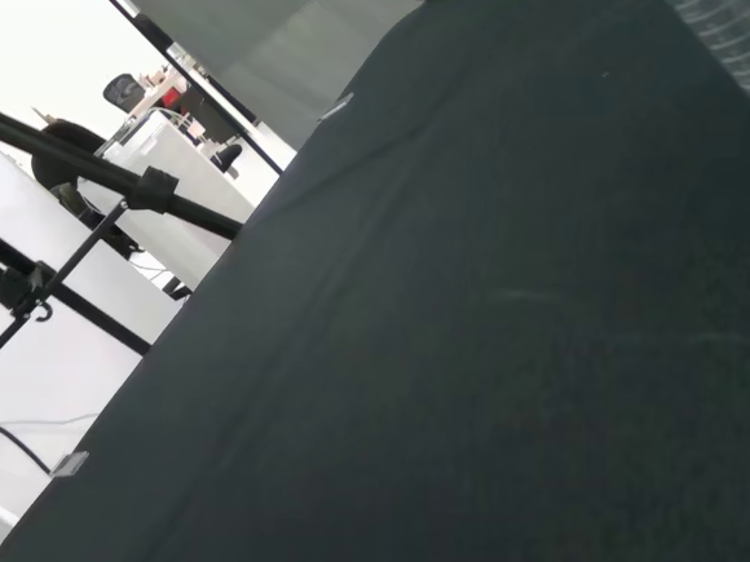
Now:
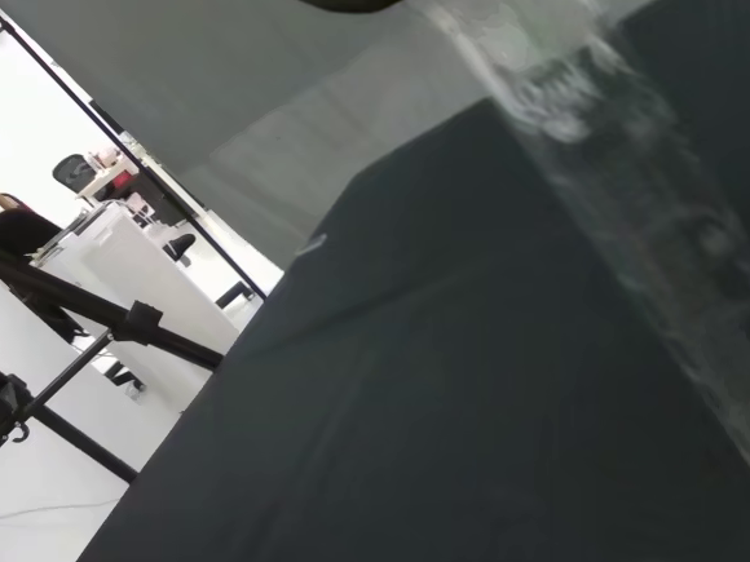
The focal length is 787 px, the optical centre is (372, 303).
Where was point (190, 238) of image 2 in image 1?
[237, 148]
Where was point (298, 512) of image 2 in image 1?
[304, 352]
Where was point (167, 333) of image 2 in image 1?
[184, 201]
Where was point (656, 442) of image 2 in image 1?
[718, 212]
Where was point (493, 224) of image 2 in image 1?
[531, 38]
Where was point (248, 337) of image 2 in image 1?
[270, 199]
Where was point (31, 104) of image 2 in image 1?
[78, 24]
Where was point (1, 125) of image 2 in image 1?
[51, 48]
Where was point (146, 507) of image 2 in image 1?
[159, 369]
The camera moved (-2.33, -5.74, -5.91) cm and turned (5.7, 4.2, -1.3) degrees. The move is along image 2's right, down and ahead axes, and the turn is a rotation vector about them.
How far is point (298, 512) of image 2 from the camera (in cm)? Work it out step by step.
Same point in image 1: (304, 352)
Lens distortion: small
Corrected for the turn = (304, 352) rotated by (-5.7, -4.2, 1.3) degrees = (242, 430)
Parallax in y = 430 − 512 = -82 px
Pixels from centre = 430 − 303 = 127 px
Depth = (focal length × move down − pixels from centre × move ahead) / parallax = (787 × (-5.74) − 127 × (-5.91)) / (-82) = (-4517.38 − (-750.57)) / (-82) = -3766.81 / (-82) = 45.9 cm
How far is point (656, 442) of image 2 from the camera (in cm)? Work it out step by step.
Same point in image 1: (718, 212)
Lens distortion: small
Corrected for the turn = (718, 212) rotated by (-5.7, -4.2, 1.3) degrees = (650, 299)
Parallax in y = 299 − 442 = -143 px
Pixels from centre = 299 − 303 = -4 px
Depth = (focal length × move down − pixels from centre × move ahead) / parallax = (787 × (-5.74) − (-4) × (-5.91)) / (-143) = (-4517.38 − 23.64) / (-143) = -4541.02 / (-143) = 31.8 cm
